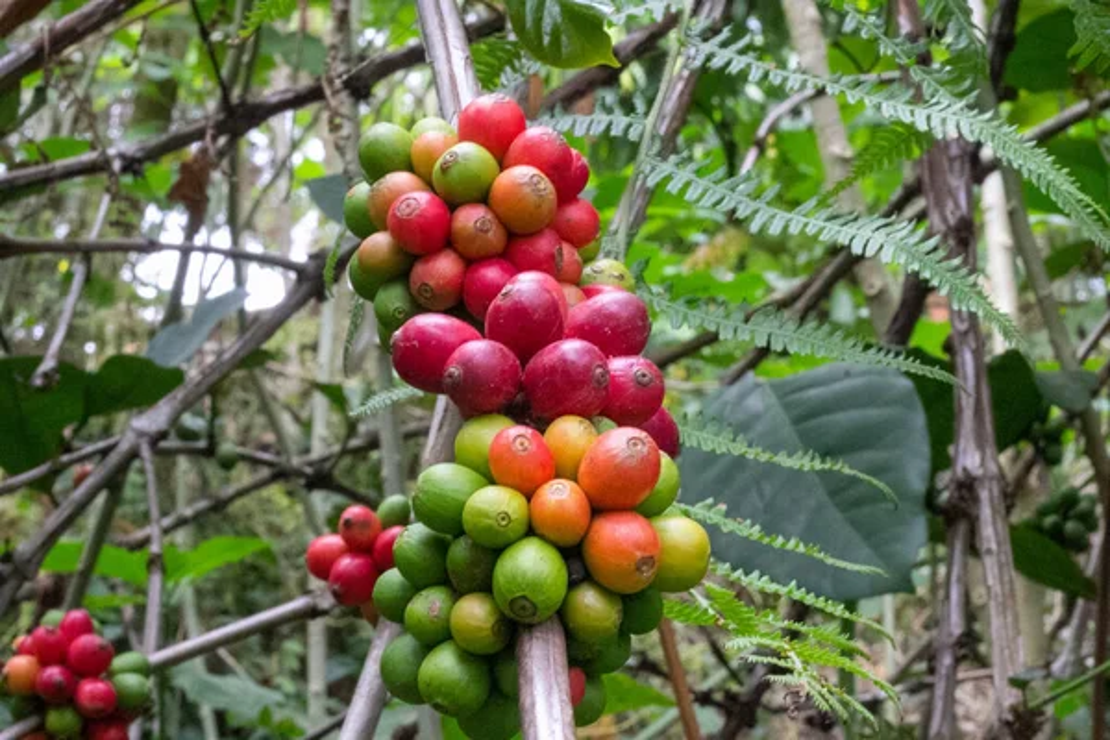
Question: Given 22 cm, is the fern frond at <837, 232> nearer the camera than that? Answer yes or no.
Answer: no

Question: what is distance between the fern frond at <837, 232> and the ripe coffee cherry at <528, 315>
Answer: about 7.2 cm

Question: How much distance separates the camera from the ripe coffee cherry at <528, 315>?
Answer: about 28.4 cm

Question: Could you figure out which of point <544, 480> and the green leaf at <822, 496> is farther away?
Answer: the green leaf at <822, 496>

